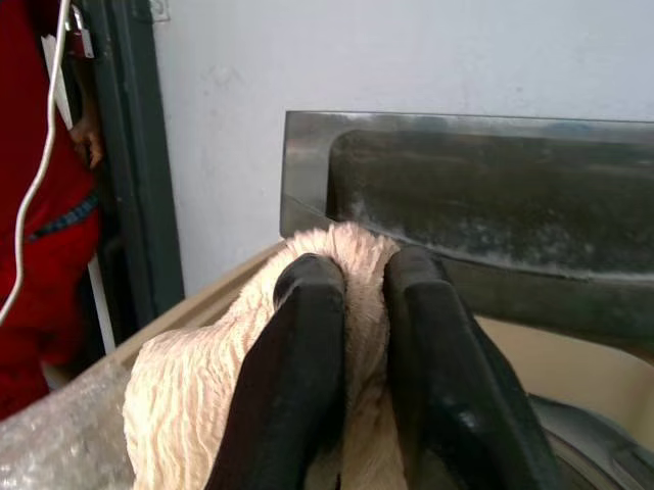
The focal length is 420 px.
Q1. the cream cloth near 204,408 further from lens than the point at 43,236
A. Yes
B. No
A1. B

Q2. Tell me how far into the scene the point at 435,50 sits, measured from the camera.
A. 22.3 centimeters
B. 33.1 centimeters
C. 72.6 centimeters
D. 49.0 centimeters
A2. D

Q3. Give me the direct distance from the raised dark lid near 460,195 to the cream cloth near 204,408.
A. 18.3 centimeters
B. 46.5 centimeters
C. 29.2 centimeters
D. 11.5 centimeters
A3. C

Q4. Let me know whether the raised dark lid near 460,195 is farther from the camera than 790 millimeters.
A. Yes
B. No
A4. B

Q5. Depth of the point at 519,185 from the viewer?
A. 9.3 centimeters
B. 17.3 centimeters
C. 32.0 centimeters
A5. C

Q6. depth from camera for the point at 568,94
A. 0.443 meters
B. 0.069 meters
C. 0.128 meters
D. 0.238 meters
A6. A

